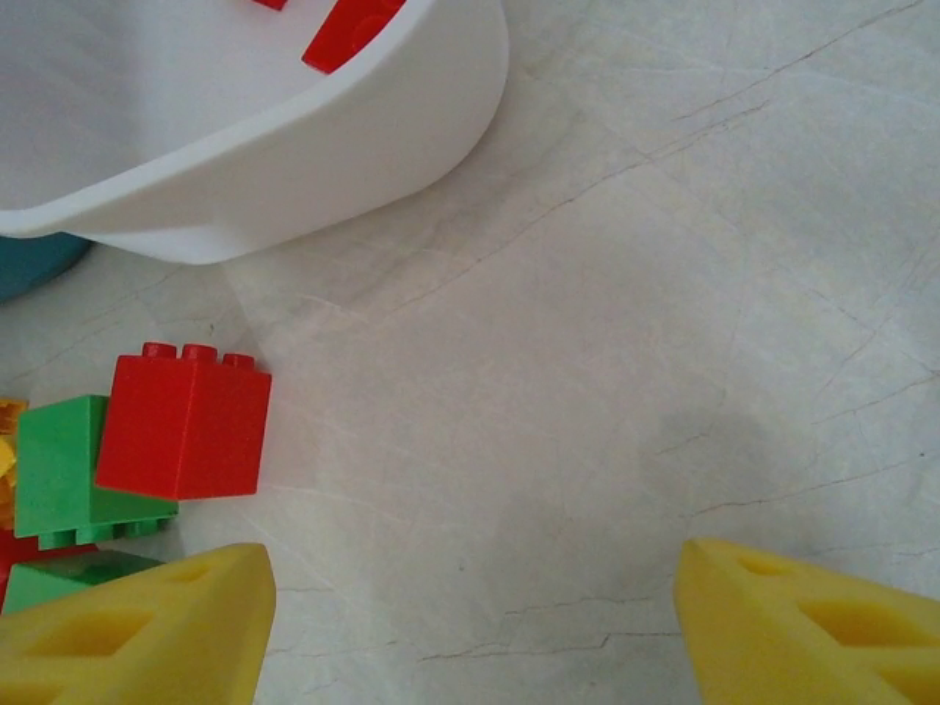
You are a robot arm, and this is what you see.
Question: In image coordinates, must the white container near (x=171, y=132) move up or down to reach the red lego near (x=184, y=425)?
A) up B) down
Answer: B

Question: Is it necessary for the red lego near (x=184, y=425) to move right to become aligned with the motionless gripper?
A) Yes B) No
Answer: A

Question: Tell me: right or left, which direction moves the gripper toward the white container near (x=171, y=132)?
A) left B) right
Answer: A

